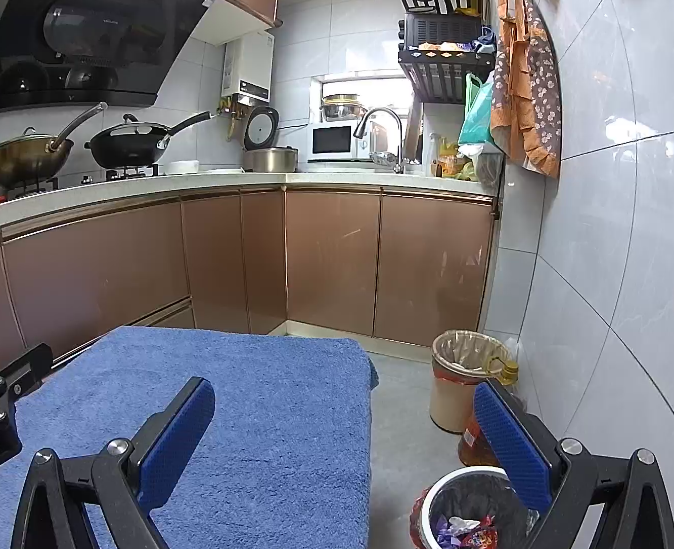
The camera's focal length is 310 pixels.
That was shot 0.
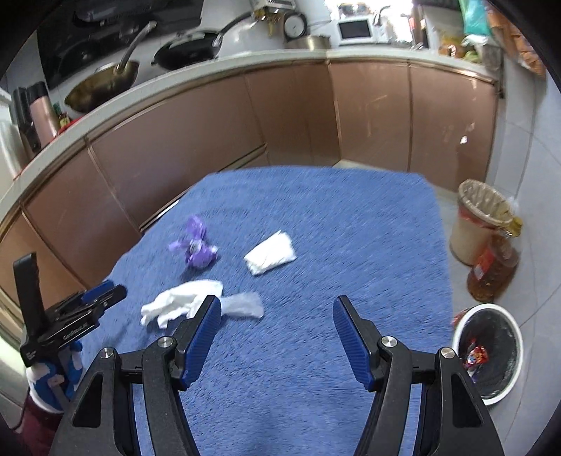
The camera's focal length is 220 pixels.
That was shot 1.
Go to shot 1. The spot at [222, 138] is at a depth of 65.5 centimeters.
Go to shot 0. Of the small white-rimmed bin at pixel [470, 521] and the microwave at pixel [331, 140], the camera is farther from the microwave.
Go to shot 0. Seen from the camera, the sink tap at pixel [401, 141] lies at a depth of 157.6 centimeters.
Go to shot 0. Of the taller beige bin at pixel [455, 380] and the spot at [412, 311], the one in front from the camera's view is the taller beige bin at pixel [455, 380].
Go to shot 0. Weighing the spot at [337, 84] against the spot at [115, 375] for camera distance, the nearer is the spot at [115, 375].
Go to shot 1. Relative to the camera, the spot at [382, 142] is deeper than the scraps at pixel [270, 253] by 70.0 centimeters.
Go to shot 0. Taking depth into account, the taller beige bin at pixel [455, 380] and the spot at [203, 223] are 93.1 centimeters apart.
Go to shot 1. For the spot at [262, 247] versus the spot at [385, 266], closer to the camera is the spot at [385, 266].
